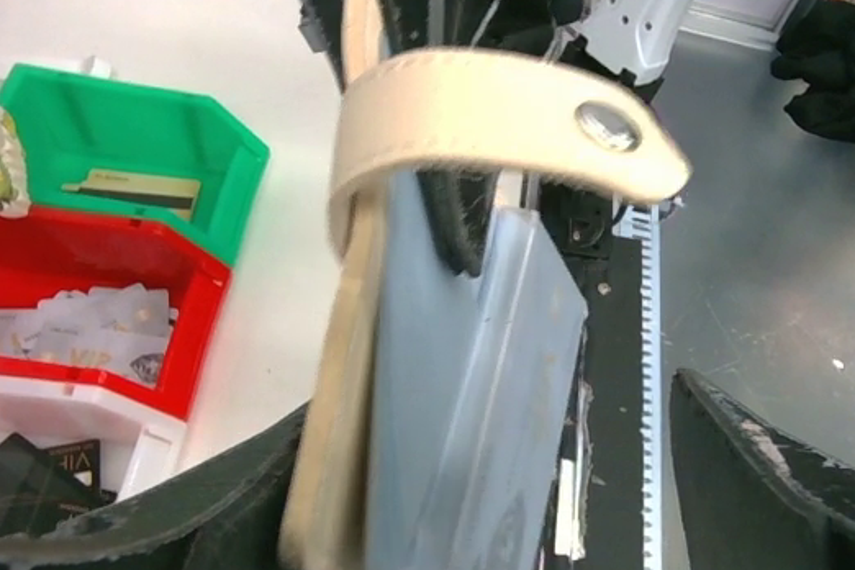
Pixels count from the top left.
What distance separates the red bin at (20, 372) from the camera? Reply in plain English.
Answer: In camera coordinates, the red bin at (20, 372) has a depth of 41.0 cm.
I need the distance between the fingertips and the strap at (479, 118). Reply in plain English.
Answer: Distance from the fingertips to the strap at (479, 118): 7.2 cm.
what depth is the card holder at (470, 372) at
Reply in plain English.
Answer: From the lens, the card holder at (470, 372) is about 15.0 cm away.
